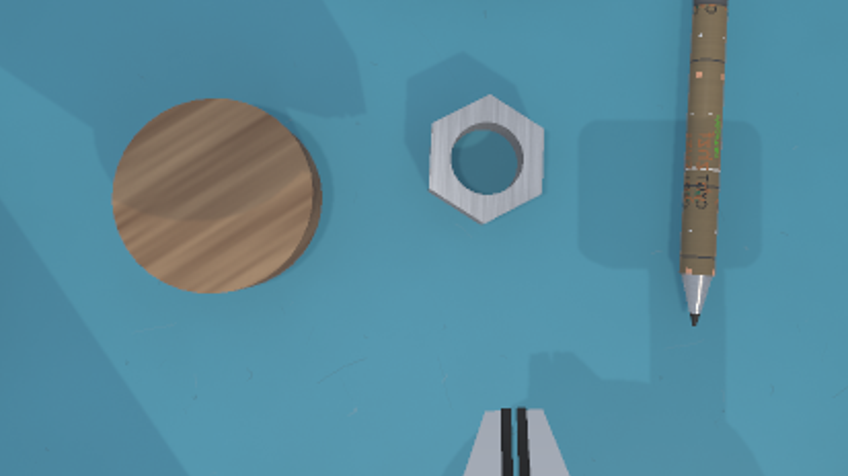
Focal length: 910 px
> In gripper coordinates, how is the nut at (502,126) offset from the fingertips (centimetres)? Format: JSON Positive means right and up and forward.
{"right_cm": 0, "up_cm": 3, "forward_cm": 10}
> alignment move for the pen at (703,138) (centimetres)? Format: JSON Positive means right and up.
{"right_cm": 6, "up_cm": 3}
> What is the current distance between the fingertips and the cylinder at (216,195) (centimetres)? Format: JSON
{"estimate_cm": 11}
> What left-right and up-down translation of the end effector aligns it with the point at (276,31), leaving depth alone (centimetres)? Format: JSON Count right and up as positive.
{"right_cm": -7, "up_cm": 6}
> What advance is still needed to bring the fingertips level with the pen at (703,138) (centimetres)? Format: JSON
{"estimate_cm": 11}
